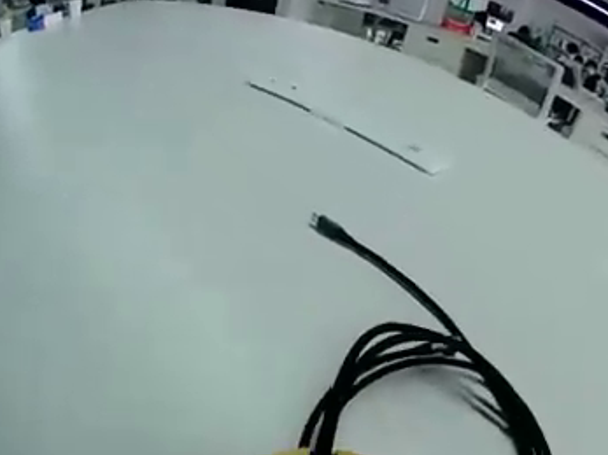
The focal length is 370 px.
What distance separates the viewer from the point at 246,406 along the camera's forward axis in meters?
0.17

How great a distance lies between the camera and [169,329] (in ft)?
0.64

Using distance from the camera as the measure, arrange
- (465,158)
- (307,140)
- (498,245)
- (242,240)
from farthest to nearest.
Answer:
1. (465,158)
2. (307,140)
3. (498,245)
4. (242,240)

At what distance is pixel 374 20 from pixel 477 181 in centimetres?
294.2

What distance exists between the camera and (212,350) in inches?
7.41

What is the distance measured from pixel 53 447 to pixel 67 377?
0.133ft

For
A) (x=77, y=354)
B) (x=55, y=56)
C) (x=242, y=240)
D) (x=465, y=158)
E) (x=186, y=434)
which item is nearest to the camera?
(x=186, y=434)

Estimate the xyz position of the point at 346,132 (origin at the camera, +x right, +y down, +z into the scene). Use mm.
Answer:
(48, -113, 428)

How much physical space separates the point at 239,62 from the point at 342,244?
19.00 inches

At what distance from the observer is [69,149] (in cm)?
33.5

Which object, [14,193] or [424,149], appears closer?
[14,193]

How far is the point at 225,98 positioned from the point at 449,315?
38.2cm

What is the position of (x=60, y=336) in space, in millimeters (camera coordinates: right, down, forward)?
(-143, 56, 176)

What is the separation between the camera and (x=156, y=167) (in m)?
0.32

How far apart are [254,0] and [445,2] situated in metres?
1.37

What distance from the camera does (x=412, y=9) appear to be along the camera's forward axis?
2.03m

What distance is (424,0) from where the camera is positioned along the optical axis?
1950mm

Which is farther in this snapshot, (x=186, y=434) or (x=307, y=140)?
(x=307, y=140)

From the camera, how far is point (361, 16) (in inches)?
115.23

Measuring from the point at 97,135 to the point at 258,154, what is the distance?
18.7cm

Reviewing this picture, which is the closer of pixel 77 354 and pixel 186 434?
pixel 186 434

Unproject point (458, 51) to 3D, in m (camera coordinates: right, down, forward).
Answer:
(0.896, -1.110, 1.953)

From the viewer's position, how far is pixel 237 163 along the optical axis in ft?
1.11
